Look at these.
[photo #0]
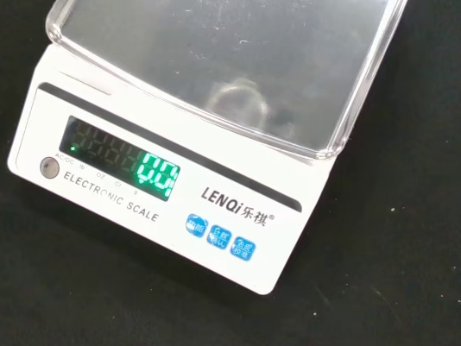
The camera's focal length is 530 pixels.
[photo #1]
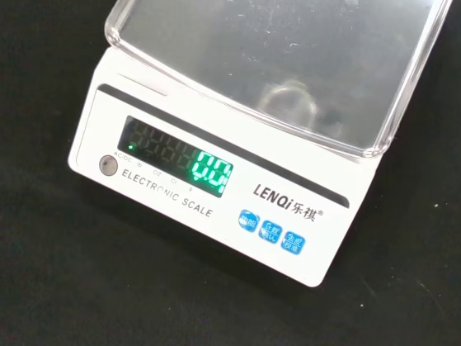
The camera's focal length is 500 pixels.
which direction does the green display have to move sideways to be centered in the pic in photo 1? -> right
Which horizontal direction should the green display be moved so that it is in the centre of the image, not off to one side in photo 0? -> right
